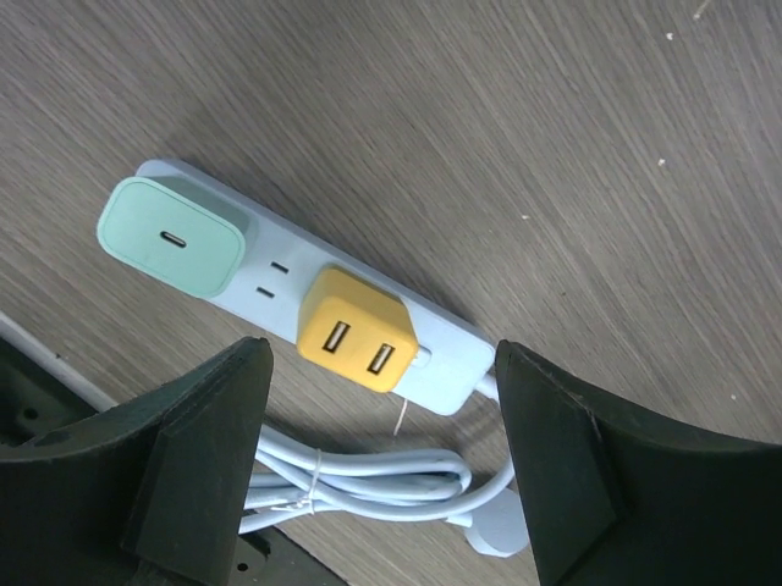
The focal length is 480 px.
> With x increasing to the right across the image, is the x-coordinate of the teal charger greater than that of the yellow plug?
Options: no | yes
no
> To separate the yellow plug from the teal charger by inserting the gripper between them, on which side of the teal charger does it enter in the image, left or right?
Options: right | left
right
